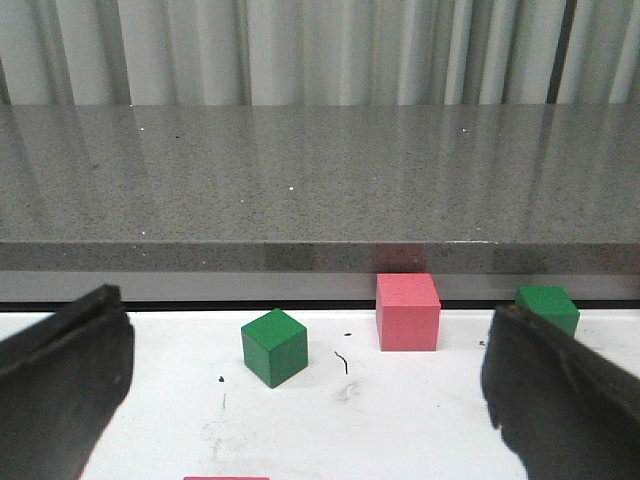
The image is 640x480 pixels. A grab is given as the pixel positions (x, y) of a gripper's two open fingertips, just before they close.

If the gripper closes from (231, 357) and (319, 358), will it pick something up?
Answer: Yes

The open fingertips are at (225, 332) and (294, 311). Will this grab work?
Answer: No

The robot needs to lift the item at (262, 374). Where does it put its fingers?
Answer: [[236, 363], [312, 341]]

